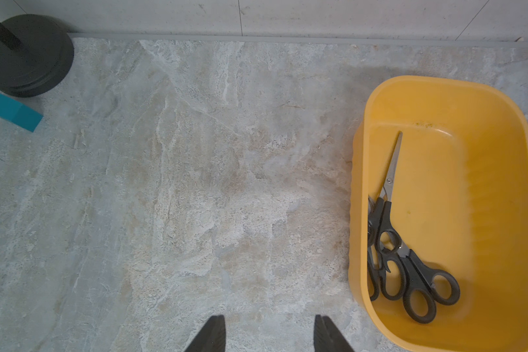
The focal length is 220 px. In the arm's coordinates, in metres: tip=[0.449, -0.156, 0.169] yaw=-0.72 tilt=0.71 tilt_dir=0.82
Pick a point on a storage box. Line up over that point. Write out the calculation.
Storage box: at (509, 197)
Spot straight below the gripper: (268, 281)
Error right in the image ≈ 0.242 m
Error up in the image ≈ 0.081 m
Image right, in the arm's axes = (cos(yaw), sin(yaw)) = (cos(-0.72), sin(-0.72)) = (0.752, -0.659)
Image up, in the arm's axes = (-sin(yaw), cos(yaw)) = (0.659, 0.752)
Move = error right × image right + error up × image up = 0.242 × (0.752, -0.659) + 0.081 × (0.659, 0.752) = (0.235, -0.099) m
New position = tip + move = (0.449, -0.156) + (0.235, -0.099) = (0.684, -0.255) m
Length of the move = √(0.235² + (-0.099)²) = 0.255 m
Lined up before the move (within 0.02 m)? 0.255 ≥ 0.02, so no
